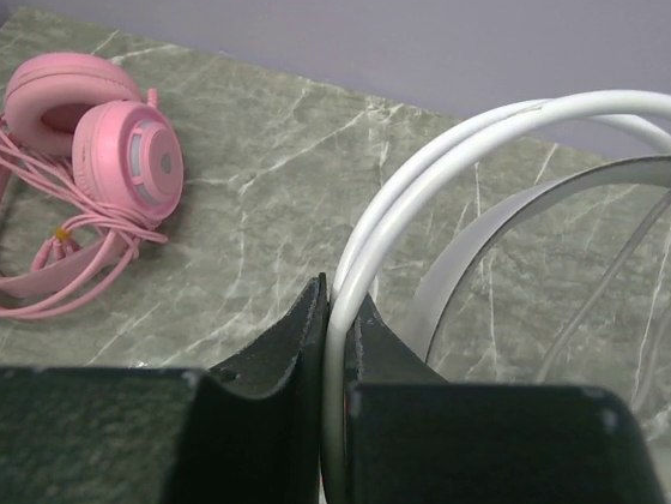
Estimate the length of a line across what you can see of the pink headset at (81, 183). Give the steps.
Real span: about 20.0 cm
Opposite edges: (81, 54), (81, 305)
Span in the image = 305 - 54 = 251 px
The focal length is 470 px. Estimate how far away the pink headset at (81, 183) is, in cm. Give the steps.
Depth = focal length * real span / span in the image = 470 * 20.0 / 251 = 37.5 cm
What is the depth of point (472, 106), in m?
0.51
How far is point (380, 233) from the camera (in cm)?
11.3
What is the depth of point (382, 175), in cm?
47.9
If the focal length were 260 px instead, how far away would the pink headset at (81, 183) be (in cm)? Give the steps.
Depth = focal length * real span / span in the image = 260 * 20.0 / 251 = 20.7 cm
